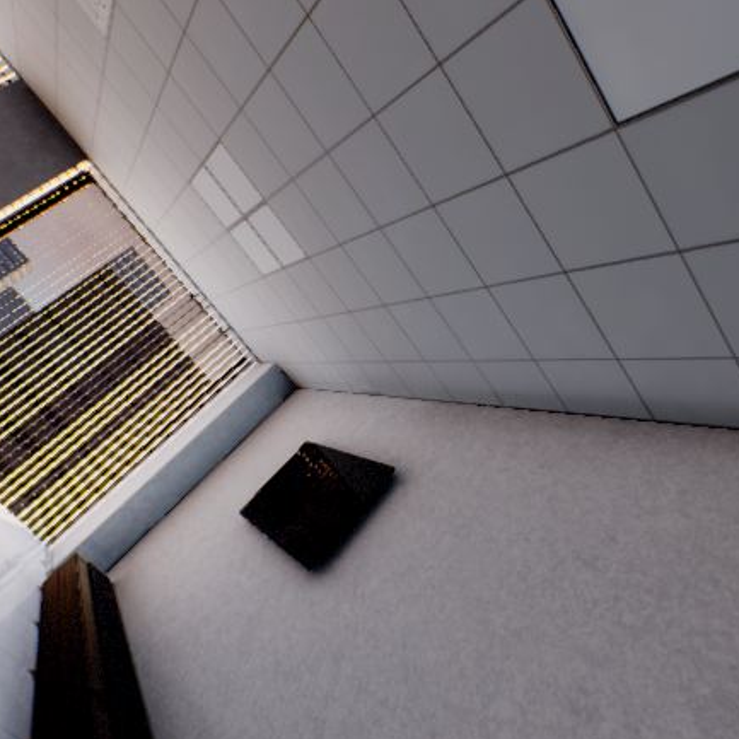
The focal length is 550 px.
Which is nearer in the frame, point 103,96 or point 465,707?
point 465,707

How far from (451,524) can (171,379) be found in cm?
6178

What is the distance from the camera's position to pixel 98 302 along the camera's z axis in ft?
186

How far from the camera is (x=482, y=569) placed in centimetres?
262

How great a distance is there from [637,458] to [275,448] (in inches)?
142

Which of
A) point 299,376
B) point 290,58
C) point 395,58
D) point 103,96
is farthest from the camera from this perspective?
point 299,376

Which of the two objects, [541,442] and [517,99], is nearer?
[517,99]

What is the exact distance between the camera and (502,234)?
95.7 inches

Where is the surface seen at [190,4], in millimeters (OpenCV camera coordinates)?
(-955, -1951, 2756)

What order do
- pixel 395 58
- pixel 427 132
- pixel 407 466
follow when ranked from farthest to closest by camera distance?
pixel 407 466, pixel 427 132, pixel 395 58

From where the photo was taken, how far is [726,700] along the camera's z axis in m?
1.67

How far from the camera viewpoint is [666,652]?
1.86 meters

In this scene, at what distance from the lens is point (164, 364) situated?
60.2 m

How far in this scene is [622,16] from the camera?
4.88ft

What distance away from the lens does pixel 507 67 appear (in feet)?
6.01

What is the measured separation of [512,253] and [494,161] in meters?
0.46

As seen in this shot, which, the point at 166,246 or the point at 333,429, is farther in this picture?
the point at 166,246

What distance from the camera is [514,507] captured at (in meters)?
2.79

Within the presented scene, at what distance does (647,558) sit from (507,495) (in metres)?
0.82

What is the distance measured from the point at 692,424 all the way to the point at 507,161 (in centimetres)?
144

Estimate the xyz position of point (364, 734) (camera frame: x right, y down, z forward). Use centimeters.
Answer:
(-2, 146, 233)

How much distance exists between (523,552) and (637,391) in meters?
0.91

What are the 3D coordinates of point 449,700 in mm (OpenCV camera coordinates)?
(308, 1261, 2213)
